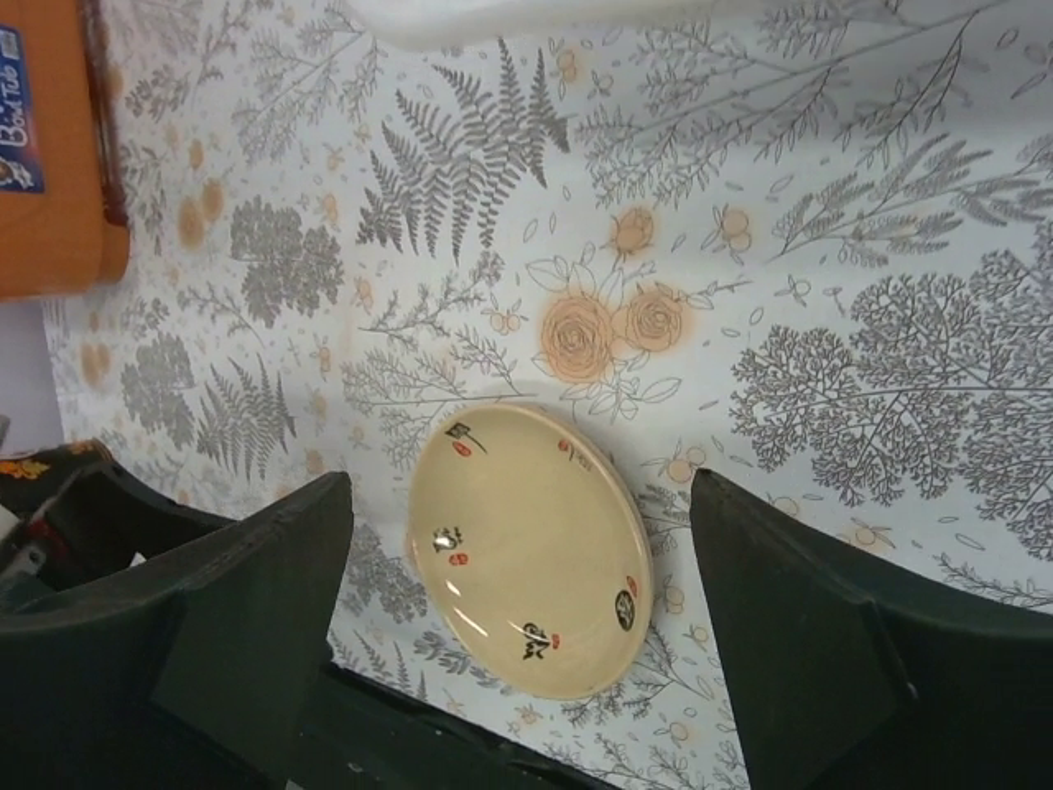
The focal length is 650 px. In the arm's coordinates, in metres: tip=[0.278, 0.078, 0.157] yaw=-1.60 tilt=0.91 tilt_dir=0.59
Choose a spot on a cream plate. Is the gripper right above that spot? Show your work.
Cream plate: at (528, 547)
Where the gripper would land: (740, 399)
Offset right in the image ≈ -0.105 m
Offset up in the image ≈ -0.089 m
Image right, in the arm's axes = (cos(yaw), sin(yaw)) = (cos(-1.60), sin(-1.60)) = (-0.029, -1.000)
Image up, in the arm's axes = (-sin(yaw), cos(yaw)) = (1.000, -0.029)
Move = offset right × image right + offset up × image up = -0.105 × (-0.029, -1.000) + (-0.089) × (1.000, -0.029) = (-0.086, 0.108) m
Goal = tip + move = (0.278, 0.078) + (-0.086, 0.108) = (0.192, 0.186) m
Length of the move = √((-0.086)² + 0.108²) = 0.138 m
Lined up (within 0.02 m)? 0.138 ≥ 0.02, so no
